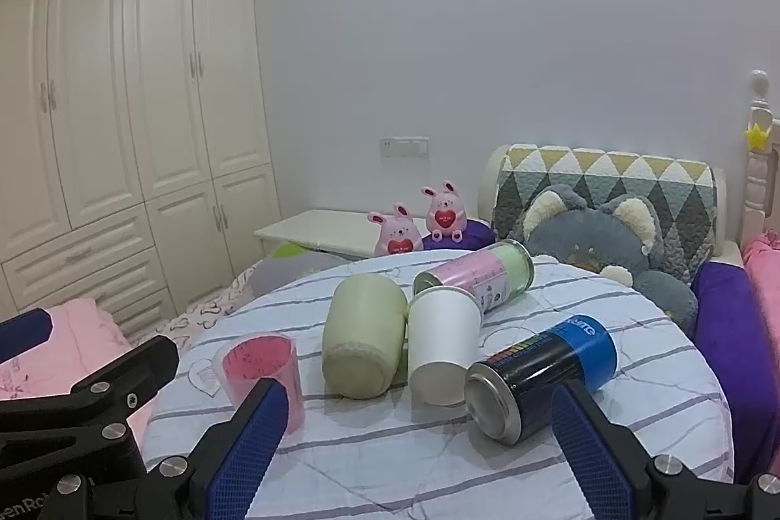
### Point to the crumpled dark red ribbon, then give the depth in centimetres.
not found

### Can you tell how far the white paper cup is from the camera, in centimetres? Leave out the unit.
31.8

